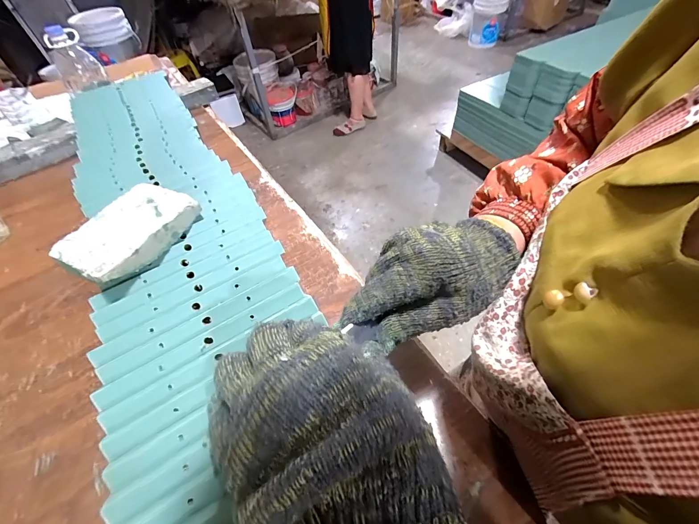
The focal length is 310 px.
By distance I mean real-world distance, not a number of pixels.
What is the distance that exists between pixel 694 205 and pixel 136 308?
1.073 ft

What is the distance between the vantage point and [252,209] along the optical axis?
0.960 feet

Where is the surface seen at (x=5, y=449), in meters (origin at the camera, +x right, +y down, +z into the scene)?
(-0.329, 0.179, 0.298)

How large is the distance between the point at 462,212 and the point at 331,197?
0.71m

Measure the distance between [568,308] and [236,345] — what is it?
203 mm

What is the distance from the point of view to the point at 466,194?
1643mm

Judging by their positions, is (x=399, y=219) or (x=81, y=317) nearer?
(x=81, y=317)

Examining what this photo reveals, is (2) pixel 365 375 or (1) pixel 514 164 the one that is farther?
(1) pixel 514 164

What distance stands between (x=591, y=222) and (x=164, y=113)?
50.9 centimetres

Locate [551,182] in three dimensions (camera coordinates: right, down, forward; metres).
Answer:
(0.160, -0.063, 0.247)

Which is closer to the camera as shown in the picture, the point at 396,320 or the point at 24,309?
the point at 396,320

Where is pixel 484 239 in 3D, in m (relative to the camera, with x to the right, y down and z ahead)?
(0.101, -0.017, 0.233)

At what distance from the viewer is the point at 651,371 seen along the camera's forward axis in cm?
13.2

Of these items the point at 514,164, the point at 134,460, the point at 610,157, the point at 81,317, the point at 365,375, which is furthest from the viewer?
the point at 81,317

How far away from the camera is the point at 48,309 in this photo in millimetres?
401

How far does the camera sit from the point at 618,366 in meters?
0.14

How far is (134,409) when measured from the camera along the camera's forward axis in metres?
0.19

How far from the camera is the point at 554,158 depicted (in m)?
0.26

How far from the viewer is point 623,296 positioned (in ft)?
0.51

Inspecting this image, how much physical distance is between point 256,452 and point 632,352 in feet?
0.55

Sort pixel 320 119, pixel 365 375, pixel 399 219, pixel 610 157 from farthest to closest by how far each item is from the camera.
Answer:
pixel 320 119, pixel 399 219, pixel 610 157, pixel 365 375

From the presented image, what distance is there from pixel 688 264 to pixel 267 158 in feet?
6.37

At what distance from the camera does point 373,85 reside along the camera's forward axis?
7.611ft
